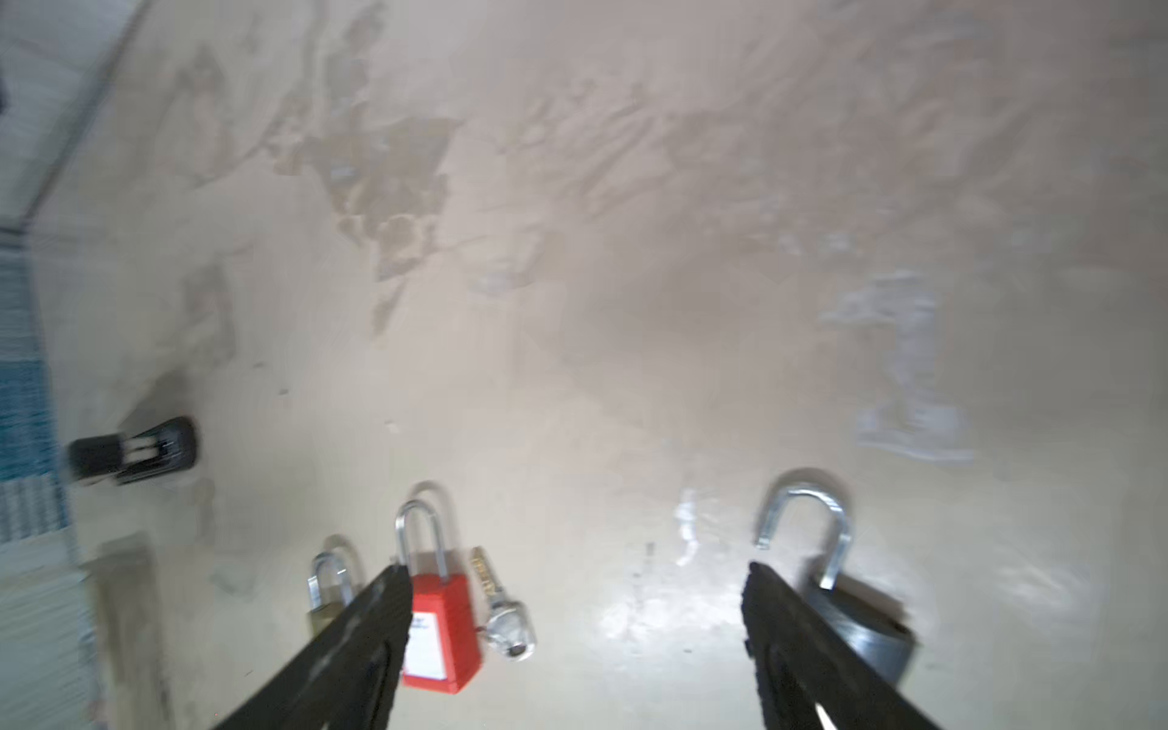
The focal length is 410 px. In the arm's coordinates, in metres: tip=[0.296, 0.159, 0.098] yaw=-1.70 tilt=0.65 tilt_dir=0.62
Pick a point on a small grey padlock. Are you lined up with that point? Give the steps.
Small grey padlock: pixel (873, 634)
Going straight down, the gripper lands at: (667, 489)
Gap right in the picture ≈ 0.068 m
Gap up in the picture ≈ -0.032 m
Picture right, in the arm's axes = (cos(yaw), sin(yaw)) = (cos(-1.70), sin(-1.70)) = (-0.129, -0.992)
Picture up, in the arm's axes = (-sin(yaw), cos(yaw)) = (0.992, -0.129)
Move = gap right × picture right + gap up × picture up = 0.068 × (-0.129, -0.992) + (-0.032) × (0.992, -0.129) = (-0.041, -0.063) m
Target = tip + move = (0.296, 0.159) + (-0.041, -0.063) = (0.255, 0.096) m
Distance to move = √((-0.041)² + (-0.063)²) = 0.075 m
Lined up (within 0.02 m)? 0.075 ≥ 0.02, so no
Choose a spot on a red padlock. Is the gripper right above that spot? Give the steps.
Red padlock: pixel (444, 660)
Going straight down, the gripper lands at: (667, 489)
Gap right in the picture ≈ -0.104 m
Gap up in the picture ≈ -0.086 m
Picture right, in the arm's axes = (cos(yaw), sin(yaw)) = (cos(-1.70), sin(-1.70)) = (-0.129, -0.992)
Picture up, in the arm's axes = (-sin(yaw), cos(yaw)) = (0.992, -0.129)
Move = gap right × picture right + gap up × picture up = -0.104 × (-0.129, -0.992) + (-0.086) × (0.992, -0.129) = (-0.072, 0.114) m
Target = tip + move = (0.296, 0.159) + (-0.072, 0.114) = (0.224, 0.273) m
Distance to move = √((-0.072)² + 0.114²) = 0.135 m
Lined up (within 0.02 m)? 0.135 ≥ 0.02, so no
